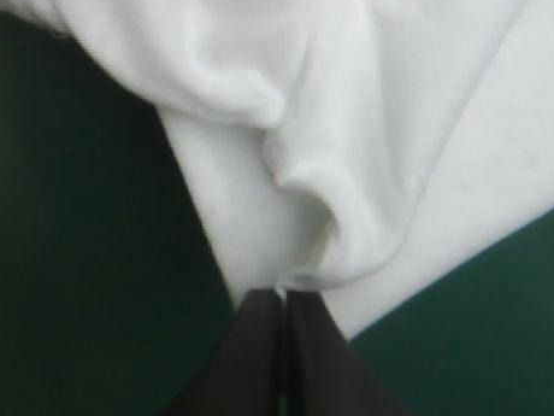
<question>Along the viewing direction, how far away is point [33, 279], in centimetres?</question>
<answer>around 14 cm</answer>
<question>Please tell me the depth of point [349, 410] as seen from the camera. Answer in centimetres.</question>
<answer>around 8 cm</answer>
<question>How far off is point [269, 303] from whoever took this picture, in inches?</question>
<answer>around 4 in</answer>
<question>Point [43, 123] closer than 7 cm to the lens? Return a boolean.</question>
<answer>false</answer>
